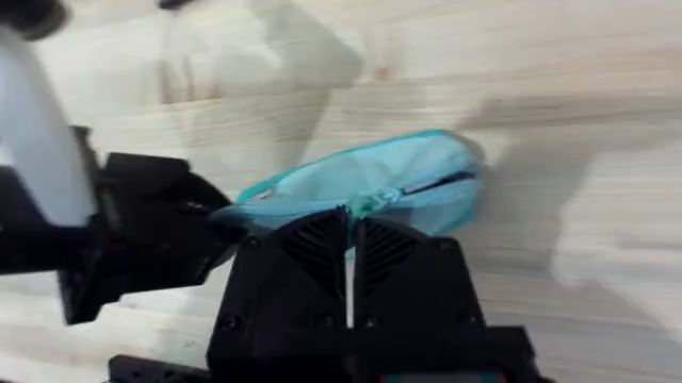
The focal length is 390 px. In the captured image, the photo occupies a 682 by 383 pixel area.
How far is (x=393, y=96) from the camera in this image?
12.90 inches

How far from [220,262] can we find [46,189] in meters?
0.11

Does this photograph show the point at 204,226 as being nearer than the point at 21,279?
Yes

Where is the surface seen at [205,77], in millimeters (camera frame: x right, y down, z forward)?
(-140, -109, 388)

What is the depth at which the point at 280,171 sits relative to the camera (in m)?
0.37

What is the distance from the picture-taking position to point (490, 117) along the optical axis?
0.30 metres

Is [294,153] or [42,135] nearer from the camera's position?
[42,135]

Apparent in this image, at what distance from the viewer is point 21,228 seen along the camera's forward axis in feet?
0.58

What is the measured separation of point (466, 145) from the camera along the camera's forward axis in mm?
311

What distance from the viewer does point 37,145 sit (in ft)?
0.50

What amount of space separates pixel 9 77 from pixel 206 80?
26.7cm

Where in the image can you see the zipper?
(443, 183)

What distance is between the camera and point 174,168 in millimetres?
269

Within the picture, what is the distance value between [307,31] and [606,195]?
27.4 cm

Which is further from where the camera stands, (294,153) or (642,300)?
(294,153)

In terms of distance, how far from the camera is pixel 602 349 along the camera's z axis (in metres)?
0.29

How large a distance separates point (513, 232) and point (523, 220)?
0.01m

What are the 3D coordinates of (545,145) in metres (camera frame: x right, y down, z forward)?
(0.150, -0.031, 0.293)
